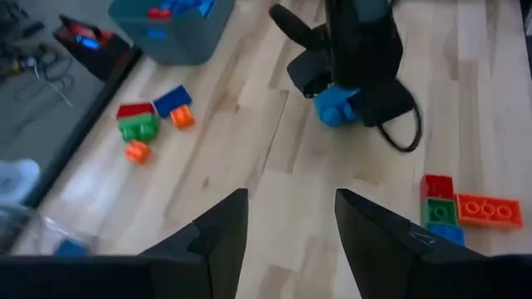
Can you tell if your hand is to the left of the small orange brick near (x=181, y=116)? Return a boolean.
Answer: False
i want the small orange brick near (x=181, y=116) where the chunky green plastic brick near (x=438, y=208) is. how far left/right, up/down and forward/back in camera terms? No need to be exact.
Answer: 14 in to the right; 5 in down; 6 in back
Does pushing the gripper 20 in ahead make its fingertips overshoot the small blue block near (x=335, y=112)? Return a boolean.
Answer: True
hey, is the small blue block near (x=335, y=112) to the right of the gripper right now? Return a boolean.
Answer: True
